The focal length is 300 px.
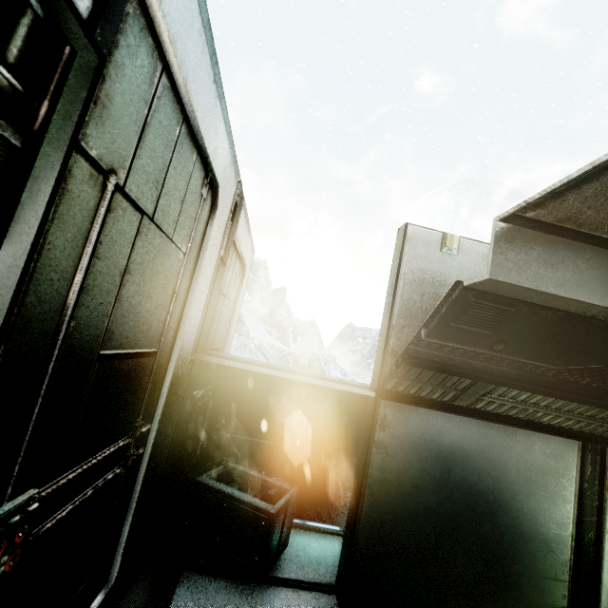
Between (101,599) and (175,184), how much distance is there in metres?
1.94

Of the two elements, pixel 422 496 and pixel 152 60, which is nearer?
pixel 152 60

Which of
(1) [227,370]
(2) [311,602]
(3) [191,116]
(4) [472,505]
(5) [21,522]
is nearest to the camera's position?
(5) [21,522]

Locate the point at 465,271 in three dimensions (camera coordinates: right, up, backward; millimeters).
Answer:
(1262, 255, -2369)

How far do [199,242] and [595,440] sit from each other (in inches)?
121

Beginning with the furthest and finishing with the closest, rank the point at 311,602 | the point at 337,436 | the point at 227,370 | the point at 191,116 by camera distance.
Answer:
the point at 337,436 > the point at 227,370 > the point at 311,602 > the point at 191,116

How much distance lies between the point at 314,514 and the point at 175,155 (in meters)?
3.34

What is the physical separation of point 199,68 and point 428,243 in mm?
1875

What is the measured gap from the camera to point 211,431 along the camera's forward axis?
3707 millimetres

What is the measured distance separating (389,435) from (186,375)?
4.79 feet

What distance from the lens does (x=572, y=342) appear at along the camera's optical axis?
1.57 metres

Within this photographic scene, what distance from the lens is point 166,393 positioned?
5.52 ft

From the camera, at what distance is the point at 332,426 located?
3525 millimetres

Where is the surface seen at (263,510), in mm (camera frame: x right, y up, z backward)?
(-278, -1422, -2092)

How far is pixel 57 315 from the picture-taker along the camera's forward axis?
2.49ft

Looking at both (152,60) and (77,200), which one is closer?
(77,200)

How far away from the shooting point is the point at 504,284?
127cm

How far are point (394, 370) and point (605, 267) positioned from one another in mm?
1120

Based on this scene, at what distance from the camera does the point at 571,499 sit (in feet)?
7.25

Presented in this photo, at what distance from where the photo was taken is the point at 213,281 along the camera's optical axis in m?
2.15

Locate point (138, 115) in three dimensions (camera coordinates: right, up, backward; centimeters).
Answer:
(-49, 56, -90)

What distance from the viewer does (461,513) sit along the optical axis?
212 centimetres
